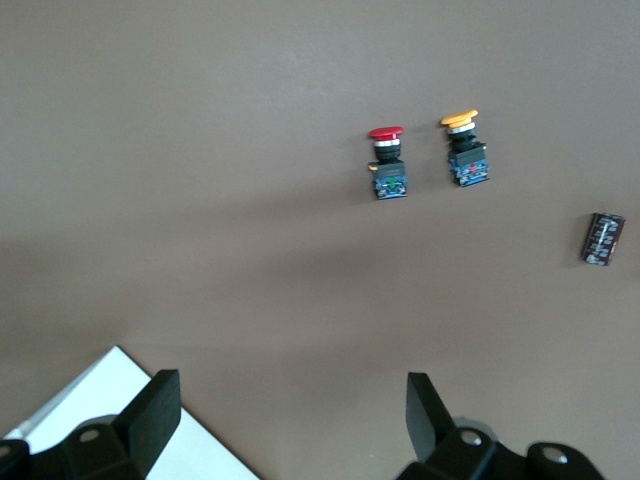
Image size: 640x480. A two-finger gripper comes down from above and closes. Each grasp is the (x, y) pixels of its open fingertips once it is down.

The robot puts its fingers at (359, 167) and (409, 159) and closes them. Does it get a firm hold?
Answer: Yes

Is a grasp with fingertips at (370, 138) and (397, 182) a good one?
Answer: No

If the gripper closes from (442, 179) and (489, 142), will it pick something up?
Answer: Yes

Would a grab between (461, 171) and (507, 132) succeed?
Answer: No

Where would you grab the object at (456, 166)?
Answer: [[439, 156], [487, 140]]

